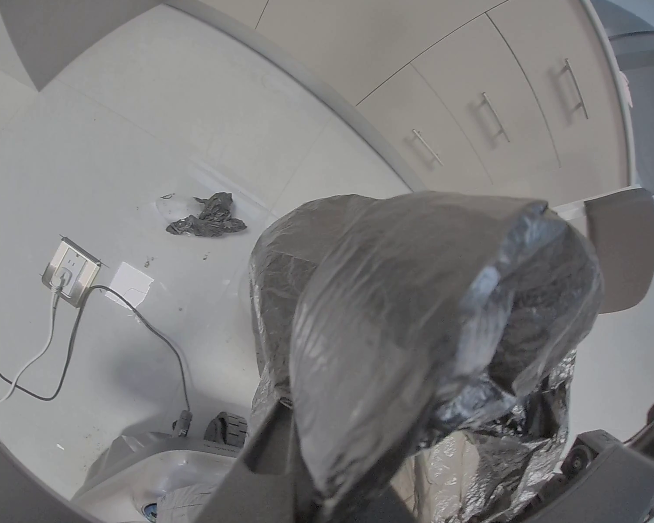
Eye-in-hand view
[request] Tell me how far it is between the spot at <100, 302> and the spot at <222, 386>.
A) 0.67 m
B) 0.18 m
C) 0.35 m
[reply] C
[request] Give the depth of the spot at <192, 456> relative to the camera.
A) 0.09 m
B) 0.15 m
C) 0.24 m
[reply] C
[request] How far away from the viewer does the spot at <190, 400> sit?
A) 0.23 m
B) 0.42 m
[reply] B
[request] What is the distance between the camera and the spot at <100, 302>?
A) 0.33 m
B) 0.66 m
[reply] A
